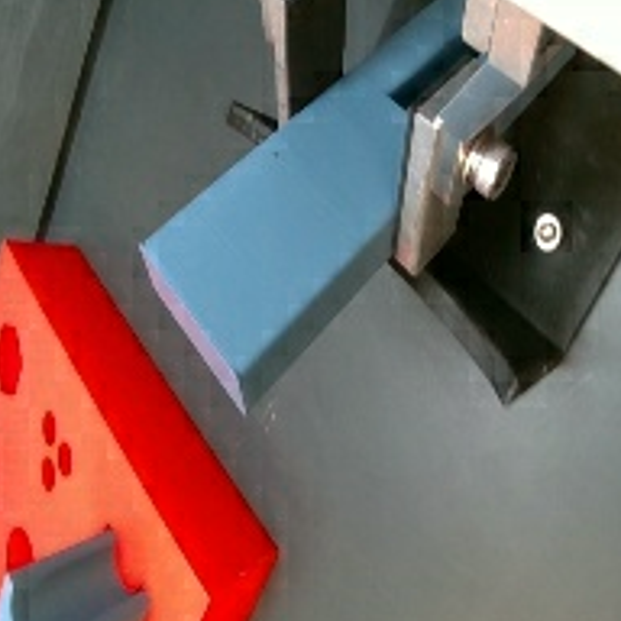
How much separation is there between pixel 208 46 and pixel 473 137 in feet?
0.733

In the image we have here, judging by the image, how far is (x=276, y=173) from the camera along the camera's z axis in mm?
144

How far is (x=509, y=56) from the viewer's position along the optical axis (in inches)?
3.92

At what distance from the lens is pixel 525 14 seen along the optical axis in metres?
0.093

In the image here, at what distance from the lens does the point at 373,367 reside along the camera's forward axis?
23.4 cm

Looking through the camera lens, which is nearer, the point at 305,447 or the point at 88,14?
the point at 305,447

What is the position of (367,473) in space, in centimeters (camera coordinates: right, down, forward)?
(2.6, 5.7, 23.7)

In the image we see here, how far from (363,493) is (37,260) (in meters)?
0.244

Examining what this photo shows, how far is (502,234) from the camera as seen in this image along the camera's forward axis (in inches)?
7.52

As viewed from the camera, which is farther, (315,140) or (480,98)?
(315,140)

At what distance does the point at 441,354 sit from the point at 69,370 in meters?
0.204

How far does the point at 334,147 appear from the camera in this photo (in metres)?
0.150

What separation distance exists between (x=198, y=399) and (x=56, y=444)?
8.2 cm

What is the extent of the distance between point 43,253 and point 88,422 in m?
0.116

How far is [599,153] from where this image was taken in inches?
6.74

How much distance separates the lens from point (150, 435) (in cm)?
28.0

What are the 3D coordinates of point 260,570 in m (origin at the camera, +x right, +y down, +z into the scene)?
(-0.025, 0.098, 0.260)

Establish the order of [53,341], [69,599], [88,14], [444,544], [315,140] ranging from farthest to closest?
[88,14], [53,341], [69,599], [444,544], [315,140]

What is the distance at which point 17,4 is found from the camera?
334mm

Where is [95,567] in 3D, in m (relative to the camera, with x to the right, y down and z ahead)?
(-0.106, 0.095, 0.256)

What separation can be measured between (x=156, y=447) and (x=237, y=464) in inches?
1.71

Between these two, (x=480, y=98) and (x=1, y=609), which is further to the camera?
(x=1, y=609)

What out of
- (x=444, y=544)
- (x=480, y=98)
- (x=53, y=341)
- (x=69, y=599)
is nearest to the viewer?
(x=480, y=98)
